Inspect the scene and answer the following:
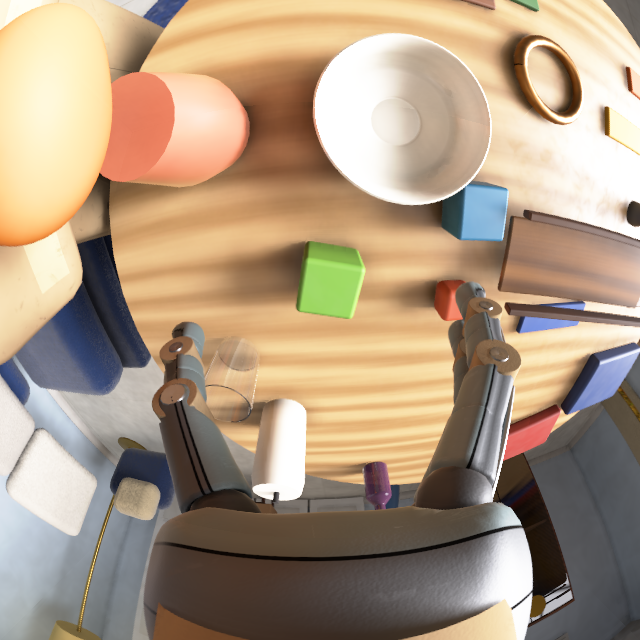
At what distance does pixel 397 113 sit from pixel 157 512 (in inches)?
148.50

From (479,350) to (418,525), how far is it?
2.06 inches

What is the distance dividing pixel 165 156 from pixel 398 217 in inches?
8.66

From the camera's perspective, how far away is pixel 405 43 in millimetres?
134

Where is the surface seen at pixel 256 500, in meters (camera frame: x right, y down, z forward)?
(-0.671, 1.907, 2.457)

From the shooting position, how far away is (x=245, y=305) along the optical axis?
0.320 meters

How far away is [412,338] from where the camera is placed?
348 mm

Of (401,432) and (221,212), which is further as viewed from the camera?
(401,432)

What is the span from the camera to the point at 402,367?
377 millimetres

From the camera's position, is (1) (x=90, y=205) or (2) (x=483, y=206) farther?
(1) (x=90, y=205)

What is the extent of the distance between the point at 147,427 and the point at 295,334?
7.205 ft

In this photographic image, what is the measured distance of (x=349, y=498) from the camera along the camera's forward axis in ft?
7.977

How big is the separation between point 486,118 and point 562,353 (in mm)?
444

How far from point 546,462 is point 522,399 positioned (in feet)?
11.309

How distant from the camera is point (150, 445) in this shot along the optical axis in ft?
6.589

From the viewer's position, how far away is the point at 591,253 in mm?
209

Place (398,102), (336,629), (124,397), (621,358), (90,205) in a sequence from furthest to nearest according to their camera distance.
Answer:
1. (124,397)
2. (621,358)
3. (90,205)
4. (398,102)
5. (336,629)

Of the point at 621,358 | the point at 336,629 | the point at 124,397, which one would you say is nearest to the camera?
the point at 336,629

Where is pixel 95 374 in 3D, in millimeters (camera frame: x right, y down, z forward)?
(-1029, 250, 966)

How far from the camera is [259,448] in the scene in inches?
13.62

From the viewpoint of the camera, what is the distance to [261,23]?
148 millimetres

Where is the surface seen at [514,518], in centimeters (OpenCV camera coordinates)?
(3.5, 3.6, 3.2)

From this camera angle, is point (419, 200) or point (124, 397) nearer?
point (419, 200)
